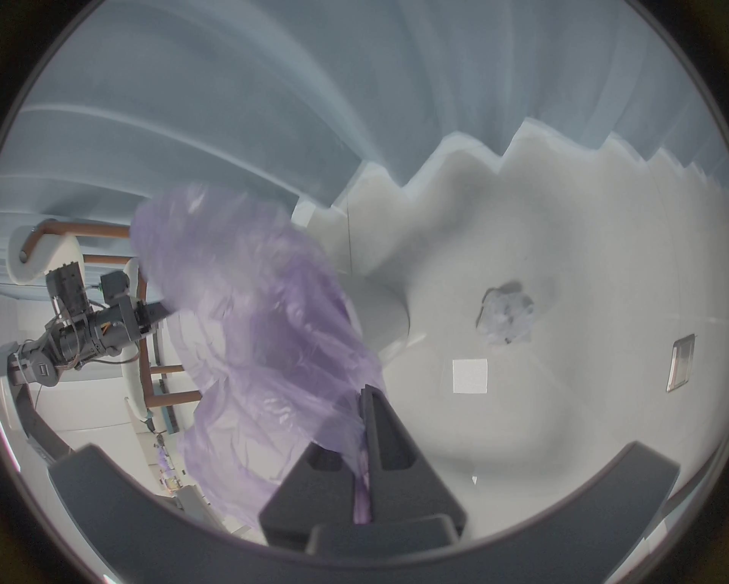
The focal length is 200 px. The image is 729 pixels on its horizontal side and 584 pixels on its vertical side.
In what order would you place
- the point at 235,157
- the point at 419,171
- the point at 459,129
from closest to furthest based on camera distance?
1. the point at 235,157
2. the point at 459,129
3. the point at 419,171

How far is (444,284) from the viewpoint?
1.207ft

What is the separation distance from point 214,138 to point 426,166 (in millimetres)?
403

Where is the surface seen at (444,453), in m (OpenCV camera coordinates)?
(0.179, 0.353, 0.339)

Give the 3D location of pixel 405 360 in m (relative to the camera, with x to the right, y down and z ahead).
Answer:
(0.092, 0.143, 0.404)

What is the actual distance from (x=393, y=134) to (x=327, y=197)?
0.22 m

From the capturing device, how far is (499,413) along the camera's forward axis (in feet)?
0.96

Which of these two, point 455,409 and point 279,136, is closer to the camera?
point 279,136

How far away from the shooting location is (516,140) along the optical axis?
0.27 m

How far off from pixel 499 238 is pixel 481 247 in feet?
0.13

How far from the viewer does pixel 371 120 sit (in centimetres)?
21.1

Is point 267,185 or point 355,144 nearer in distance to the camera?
point 355,144

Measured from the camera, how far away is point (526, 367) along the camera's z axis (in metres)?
0.28

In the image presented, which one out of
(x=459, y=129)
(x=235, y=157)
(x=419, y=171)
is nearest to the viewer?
(x=235, y=157)

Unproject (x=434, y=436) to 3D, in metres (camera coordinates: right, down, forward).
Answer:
(0.156, 0.310, 0.355)

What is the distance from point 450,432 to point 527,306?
0.30 m

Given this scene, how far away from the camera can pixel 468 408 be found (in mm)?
327

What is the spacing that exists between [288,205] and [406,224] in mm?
342

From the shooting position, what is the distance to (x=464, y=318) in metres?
0.35

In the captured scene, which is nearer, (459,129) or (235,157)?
(235,157)

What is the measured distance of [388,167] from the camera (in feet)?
1.02

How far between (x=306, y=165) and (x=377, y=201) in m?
0.18

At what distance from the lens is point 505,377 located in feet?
0.98
